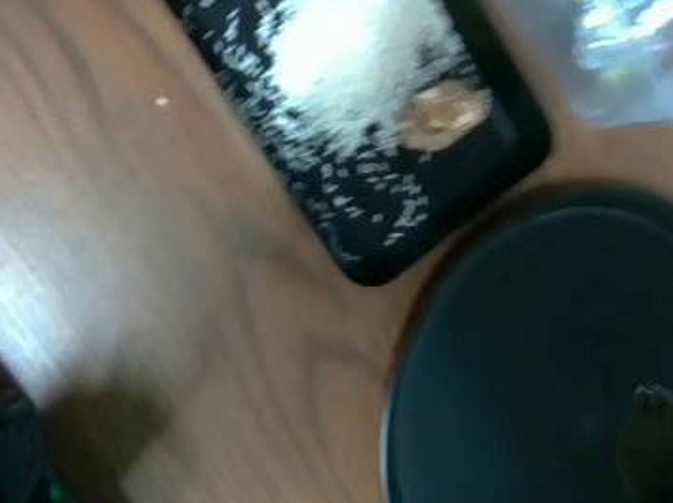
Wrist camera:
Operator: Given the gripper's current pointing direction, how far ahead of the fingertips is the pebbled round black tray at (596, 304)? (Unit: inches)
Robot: 12.9 in
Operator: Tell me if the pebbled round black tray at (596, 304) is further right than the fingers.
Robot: yes
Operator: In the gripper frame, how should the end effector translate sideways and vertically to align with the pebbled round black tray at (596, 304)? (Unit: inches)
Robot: 8.1 in to the right, 8.3 in down
